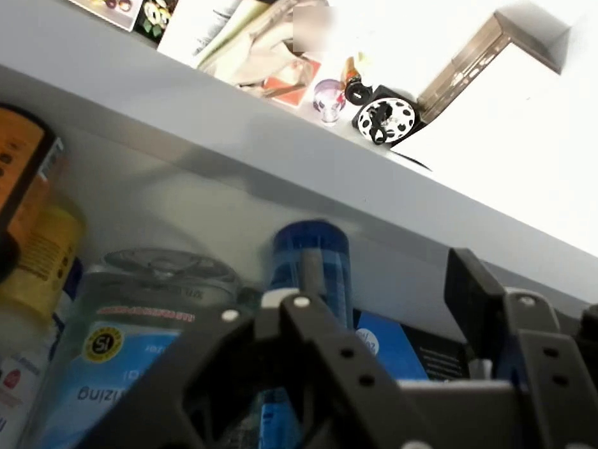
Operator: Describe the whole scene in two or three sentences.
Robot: A tilted view shows a pale shelf with several bottles and containers below it, including orange, yellow, clear and blue ones. Above the shelf edge are papers or cards, a brown box-like object and a few small items, one of them round and white with black spots. Dark gripper parts cover much of the lower part of the view.
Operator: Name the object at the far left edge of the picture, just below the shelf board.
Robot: An orange bottle or container
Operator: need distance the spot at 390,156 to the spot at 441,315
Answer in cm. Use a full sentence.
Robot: The Euclidean distance from the spot at 390,156 to the spot at 441,315 measures 59.8 centimeters.
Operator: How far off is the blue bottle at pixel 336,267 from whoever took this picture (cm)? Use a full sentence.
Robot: Along the camera's viewing axis, the blue bottle at pixel 336,267 is 27.1 centimeters out.
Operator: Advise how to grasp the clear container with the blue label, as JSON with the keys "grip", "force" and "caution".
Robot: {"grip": "around the sides of the body", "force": "gentle but firm", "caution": "keep it upright and avoid knocking the neighbouring bottles"}
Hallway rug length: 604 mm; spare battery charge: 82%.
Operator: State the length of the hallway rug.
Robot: The hallway rug is 604 mm long.
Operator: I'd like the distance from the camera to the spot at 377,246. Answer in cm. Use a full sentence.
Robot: The spot at 377,246 appears at a camera distance of 29.7 centimeters.
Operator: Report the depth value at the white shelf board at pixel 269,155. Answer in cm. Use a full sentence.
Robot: The image puts the white shelf board at pixel 269,155 at a depth of 25.6 centimeters.
